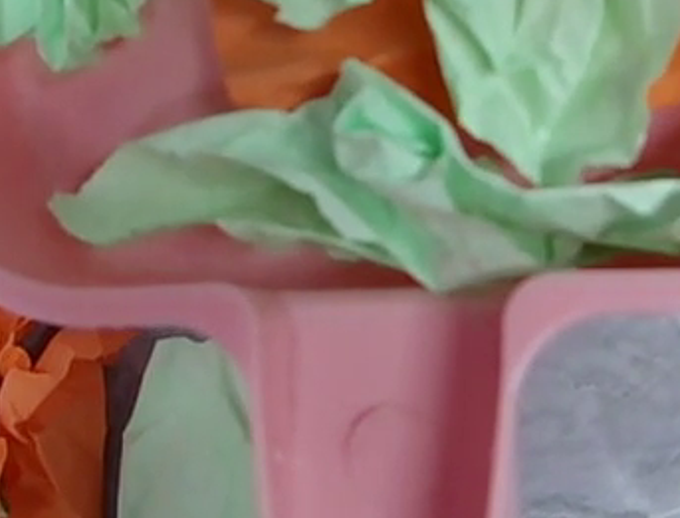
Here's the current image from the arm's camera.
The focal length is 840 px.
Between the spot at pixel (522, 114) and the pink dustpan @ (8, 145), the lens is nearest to the spot at pixel (522, 114).
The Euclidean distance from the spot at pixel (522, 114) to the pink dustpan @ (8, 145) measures 3 in.
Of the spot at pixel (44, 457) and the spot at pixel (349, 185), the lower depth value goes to the spot at pixel (349, 185).
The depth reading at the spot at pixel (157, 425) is 9 in.
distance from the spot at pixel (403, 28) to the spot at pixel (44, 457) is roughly 7 in
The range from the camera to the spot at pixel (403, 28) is 4 in.
